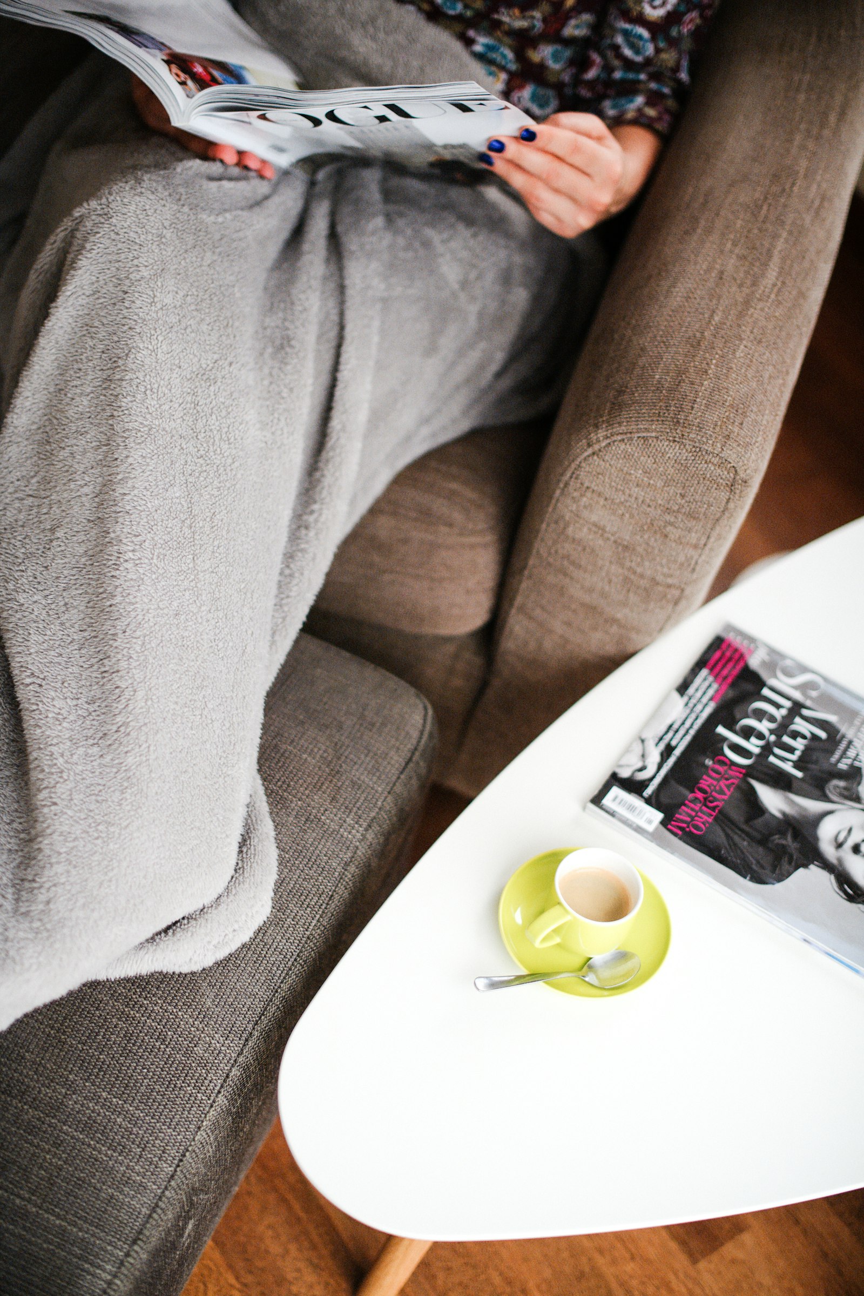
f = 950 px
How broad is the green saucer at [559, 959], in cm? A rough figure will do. 12 cm
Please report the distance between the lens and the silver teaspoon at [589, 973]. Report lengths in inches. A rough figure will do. 26 in
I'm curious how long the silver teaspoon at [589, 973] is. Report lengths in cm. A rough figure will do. 11 cm
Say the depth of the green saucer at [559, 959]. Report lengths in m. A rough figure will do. 0.65 m
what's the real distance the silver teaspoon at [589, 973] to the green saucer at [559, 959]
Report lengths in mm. 23 mm
